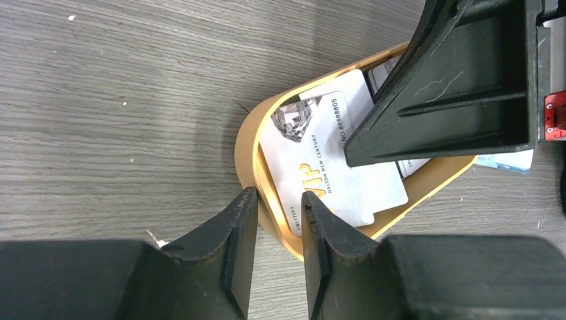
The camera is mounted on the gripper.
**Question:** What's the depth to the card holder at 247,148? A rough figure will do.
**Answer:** 14 centimeters

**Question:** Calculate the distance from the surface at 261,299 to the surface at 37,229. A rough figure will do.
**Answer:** 13 centimeters

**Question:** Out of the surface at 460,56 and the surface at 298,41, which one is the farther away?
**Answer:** the surface at 298,41

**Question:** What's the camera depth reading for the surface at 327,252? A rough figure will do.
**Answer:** 7 centimeters

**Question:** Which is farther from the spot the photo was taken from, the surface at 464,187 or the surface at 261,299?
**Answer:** the surface at 464,187

